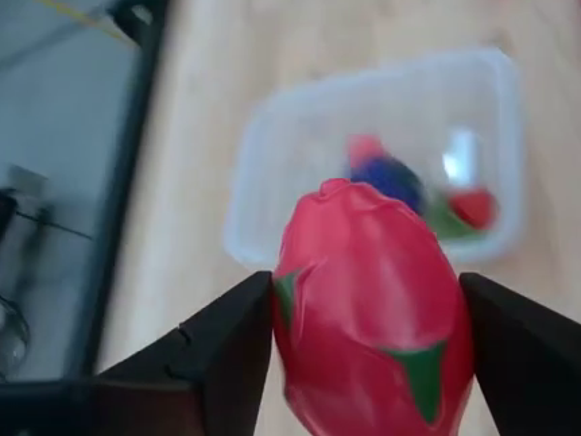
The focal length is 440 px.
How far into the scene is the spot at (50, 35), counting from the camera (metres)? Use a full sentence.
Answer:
The spot at (50, 35) is at a depth of 3.208 m.
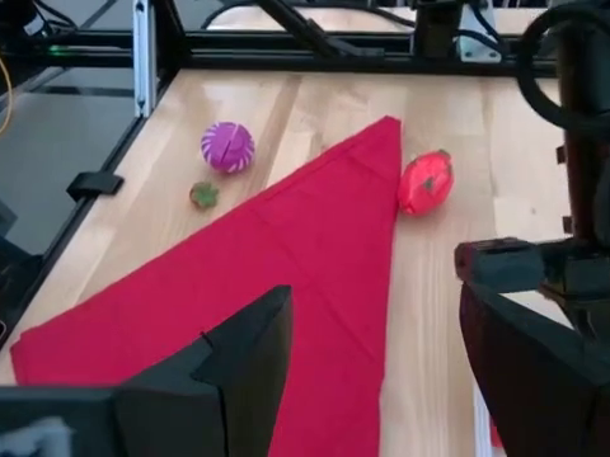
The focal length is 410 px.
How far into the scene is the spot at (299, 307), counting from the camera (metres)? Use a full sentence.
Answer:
The spot at (299, 307) is at a depth of 0.350 m.
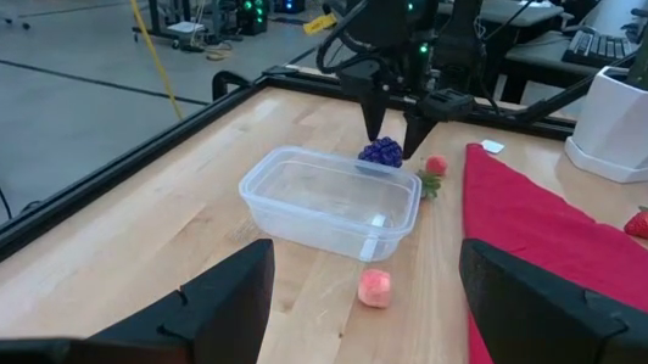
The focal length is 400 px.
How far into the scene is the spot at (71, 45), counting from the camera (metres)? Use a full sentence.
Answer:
The spot at (71, 45) is at a depth of 3.993 m.
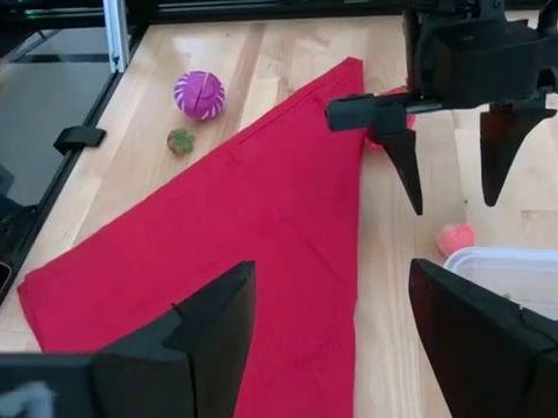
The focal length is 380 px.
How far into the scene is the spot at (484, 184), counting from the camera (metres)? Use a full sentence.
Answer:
The spot at (484, 184) is at a depth of 0.292 m.
